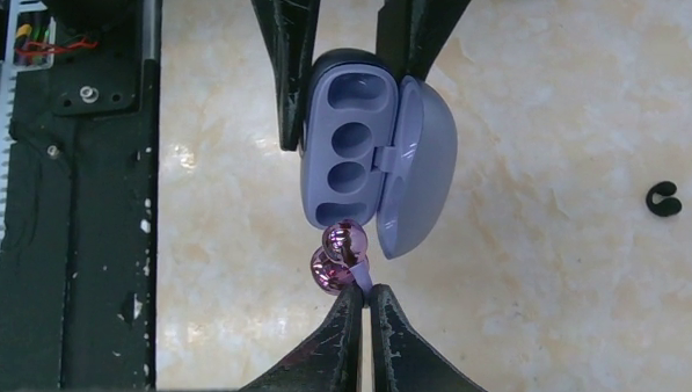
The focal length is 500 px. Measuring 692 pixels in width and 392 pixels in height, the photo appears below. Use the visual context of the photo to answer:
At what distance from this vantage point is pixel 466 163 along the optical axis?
1.270 ft

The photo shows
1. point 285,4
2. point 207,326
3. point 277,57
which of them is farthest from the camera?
point 207,326

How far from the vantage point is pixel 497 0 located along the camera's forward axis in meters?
0.428

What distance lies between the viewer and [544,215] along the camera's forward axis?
368 mm

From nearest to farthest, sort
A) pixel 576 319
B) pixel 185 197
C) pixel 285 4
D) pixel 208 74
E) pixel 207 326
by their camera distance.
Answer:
pixel 285 4 → pixel 576 319 → pixel 207 326 → pixel 185 197 → pixel 208 74

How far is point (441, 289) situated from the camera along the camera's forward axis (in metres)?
0.360

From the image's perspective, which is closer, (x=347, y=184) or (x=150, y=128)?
(x=347, y=184)

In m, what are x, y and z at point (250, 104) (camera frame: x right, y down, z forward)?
(-0.077, -0.074, 0.421)

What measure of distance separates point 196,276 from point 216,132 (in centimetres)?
11.7

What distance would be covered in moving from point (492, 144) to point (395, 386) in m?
0.341

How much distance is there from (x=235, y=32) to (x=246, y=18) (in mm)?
15

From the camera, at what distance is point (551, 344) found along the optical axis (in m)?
0.340

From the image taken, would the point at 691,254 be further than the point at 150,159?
No

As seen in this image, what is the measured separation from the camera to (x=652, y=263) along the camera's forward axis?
1.146 ft

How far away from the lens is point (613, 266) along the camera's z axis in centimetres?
35.2

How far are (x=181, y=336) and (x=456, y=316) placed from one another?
0.201 meters

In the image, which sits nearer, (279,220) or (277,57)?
(277,57)

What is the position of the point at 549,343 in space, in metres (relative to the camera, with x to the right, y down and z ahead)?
(0.145, 0.105, 0.340)

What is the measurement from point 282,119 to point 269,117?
0.254 m

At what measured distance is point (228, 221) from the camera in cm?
39.2

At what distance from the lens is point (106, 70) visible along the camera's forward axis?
43.1 cm

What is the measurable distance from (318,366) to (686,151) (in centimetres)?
39.9

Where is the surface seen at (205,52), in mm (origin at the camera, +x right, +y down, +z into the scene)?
(-118, -121, 440)
